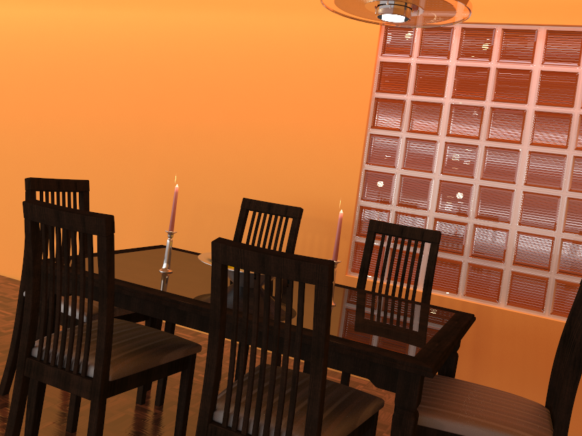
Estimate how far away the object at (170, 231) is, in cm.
198.3
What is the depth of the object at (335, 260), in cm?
183.3
